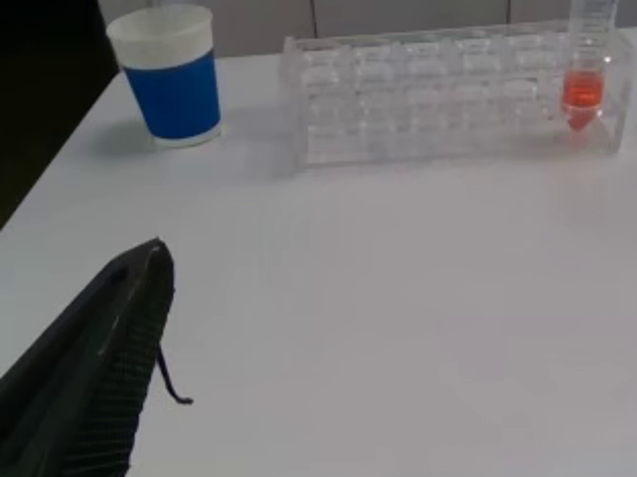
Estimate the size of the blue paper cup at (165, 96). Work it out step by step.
Real size ≈ 10.9 cm
Endpoints: (157, 6), (170, 146)
Size in the image = √((170 - 157)² + (146 - 6)²) = 141 px
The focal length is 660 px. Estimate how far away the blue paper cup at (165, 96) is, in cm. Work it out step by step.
Depth = focal length · real size / size in the image = 660 · 10.9 / 141 = 51.0 cm
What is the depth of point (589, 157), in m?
0.469
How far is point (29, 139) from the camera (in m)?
2.329
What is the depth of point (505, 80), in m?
0.452
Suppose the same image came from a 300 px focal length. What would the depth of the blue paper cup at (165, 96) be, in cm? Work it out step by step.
Depth = focal length · real size / size in the image = 300 · 10.9 / 141 = 23.2 cm
